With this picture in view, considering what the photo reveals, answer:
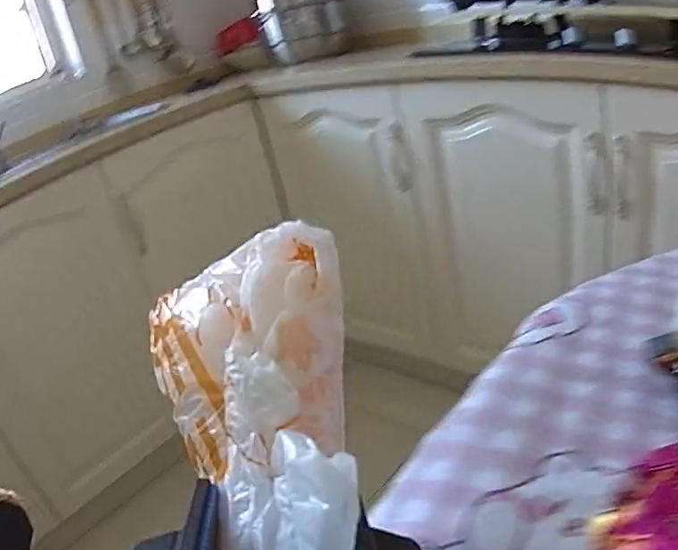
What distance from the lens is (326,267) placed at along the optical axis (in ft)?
0.485

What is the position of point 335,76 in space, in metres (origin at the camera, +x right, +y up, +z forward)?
(0.001, 0.414, 1.095)

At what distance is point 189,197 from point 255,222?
0.207 meters

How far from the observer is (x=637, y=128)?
2.474 feet

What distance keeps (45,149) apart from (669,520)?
147.0 centimetres

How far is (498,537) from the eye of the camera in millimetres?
187

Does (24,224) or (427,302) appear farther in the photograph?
(427,302)

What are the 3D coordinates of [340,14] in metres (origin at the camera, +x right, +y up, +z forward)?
(0.025, 0.771, 1.495)

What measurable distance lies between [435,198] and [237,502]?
103.2 cm

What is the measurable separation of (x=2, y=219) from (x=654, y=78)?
110.5cm

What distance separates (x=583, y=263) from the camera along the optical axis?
93.6cm

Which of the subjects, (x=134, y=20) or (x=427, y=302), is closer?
(x=427, y=302)

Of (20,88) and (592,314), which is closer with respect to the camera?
(592,314)

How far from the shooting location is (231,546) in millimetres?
100

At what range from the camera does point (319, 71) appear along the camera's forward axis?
3.644 feet

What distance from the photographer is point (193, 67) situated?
172.2cm

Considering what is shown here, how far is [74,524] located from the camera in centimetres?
104.5

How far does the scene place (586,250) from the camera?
918 millimetres

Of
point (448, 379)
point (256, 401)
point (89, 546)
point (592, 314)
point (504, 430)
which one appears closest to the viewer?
point (256, 401)

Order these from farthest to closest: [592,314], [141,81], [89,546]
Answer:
[141,81], [89,546], [592,314]

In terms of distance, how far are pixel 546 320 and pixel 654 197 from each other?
63.7 cm

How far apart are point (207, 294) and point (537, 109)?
2.798 ft

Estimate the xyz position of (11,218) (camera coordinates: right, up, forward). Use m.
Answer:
(-0.587, 0.122, 0.870)
